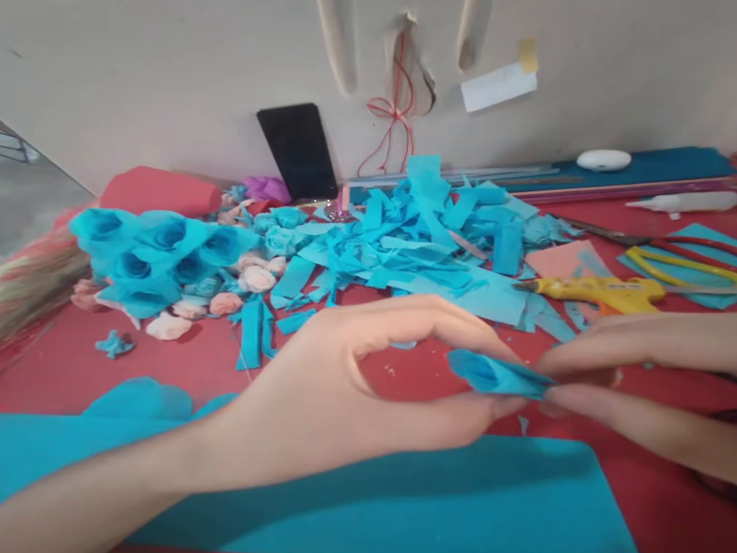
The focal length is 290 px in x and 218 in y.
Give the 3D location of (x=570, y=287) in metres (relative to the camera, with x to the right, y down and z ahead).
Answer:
(0.193, 0.014, 0.283)

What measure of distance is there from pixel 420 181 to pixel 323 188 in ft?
0.543

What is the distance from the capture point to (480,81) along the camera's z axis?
0.327 metres

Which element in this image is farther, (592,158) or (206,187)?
(592,158)

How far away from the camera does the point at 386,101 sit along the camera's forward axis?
13.77 inches

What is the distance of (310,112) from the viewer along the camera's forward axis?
0.356 m

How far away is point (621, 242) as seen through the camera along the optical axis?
0.342 meters

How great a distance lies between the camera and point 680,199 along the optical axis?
361 millimetres

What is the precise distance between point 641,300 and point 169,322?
0.448m

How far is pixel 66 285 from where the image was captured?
1.139 ft

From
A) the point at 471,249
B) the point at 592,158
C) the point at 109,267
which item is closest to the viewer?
the point at 109,267

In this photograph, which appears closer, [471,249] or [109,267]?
[109,267]

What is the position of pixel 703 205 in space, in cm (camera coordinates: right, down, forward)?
(40.6, -11.5, 36.3)

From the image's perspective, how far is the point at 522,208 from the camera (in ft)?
1.182

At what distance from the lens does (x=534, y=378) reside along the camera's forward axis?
0.294 feet

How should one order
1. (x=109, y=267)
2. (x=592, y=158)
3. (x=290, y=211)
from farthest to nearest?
(x=592, y=158) → (x=290, y=211) → (x=109, y=267)

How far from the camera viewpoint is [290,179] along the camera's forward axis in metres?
0.421

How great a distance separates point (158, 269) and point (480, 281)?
1.068 feet

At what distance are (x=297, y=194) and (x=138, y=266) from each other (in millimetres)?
255

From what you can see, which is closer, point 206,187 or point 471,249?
point 471,249

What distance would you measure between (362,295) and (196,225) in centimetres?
19.2

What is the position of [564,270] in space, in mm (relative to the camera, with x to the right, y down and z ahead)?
(212, -9, 322)

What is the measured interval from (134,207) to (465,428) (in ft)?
1.432
